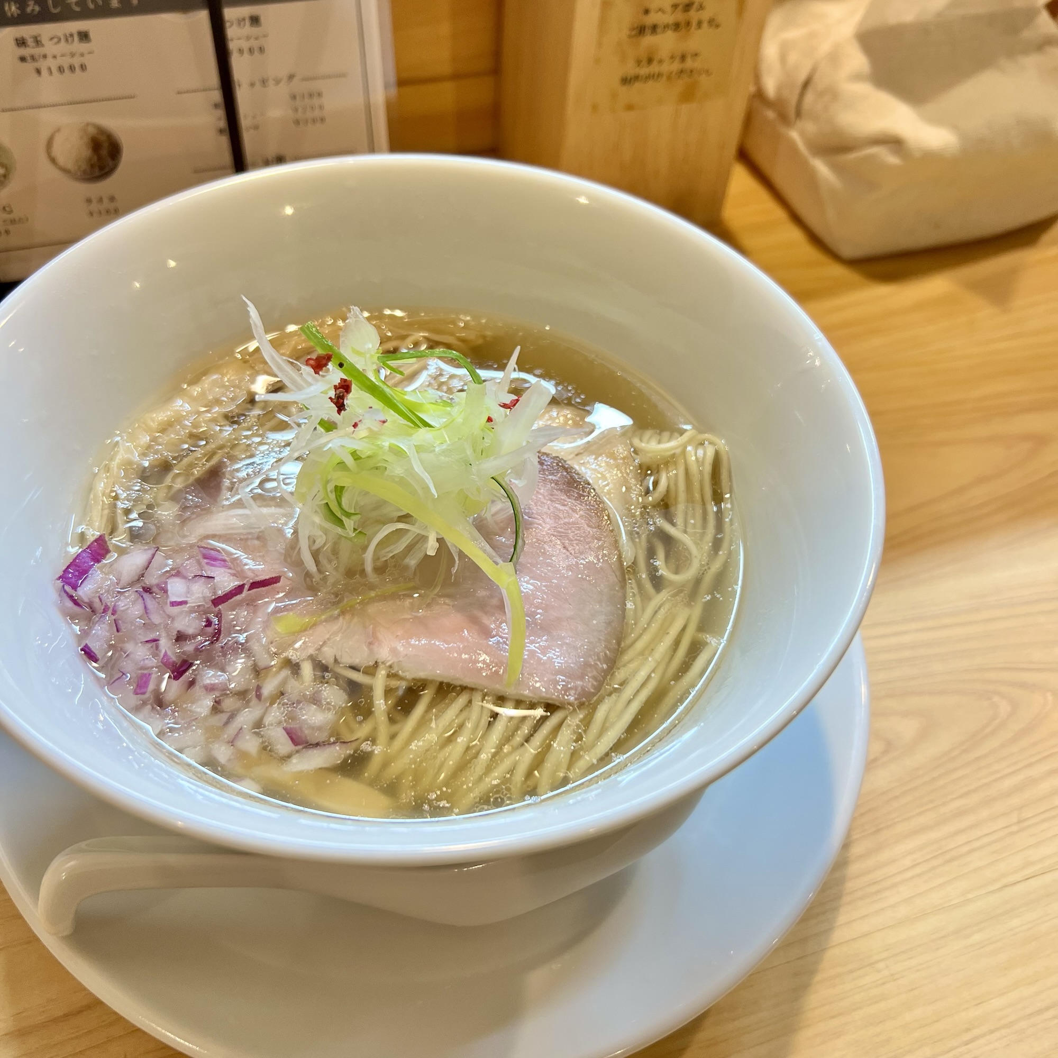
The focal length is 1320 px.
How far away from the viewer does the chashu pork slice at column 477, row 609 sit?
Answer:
Roughly 11.6 inches.
